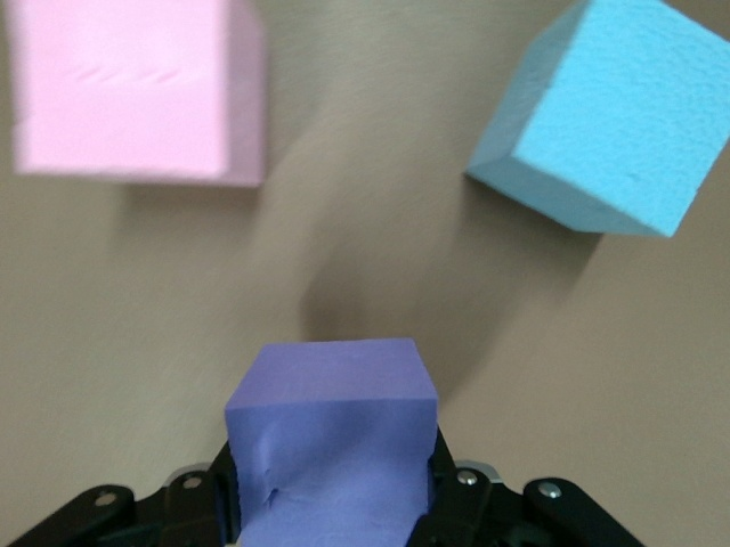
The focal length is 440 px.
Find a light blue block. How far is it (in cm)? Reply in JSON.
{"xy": [607, 133], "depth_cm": 13.4}
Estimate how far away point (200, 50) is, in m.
0.130
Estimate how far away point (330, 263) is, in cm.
19.9
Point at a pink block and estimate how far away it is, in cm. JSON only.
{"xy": [135, 90], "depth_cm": 13.1}
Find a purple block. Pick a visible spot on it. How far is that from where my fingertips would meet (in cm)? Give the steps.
Where the fingertips would meet: pixel (338, 435), depth ≈ 16.4 cm
Purple block: pixel (331, 421), depth ≈ 12.6 cm
Forward = object depth - fingertip depth = 12.6 - 16.4 = -3.8 cm
Right of the fingertips ≈ 0.0 cm
Down from the fingertips ≈ -1.8 cm
Total distance = √(forward² + right² + down²) = √((-3.8)² + 0.0² + (-1.8)²) = 4.2 cm
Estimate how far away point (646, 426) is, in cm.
21.5
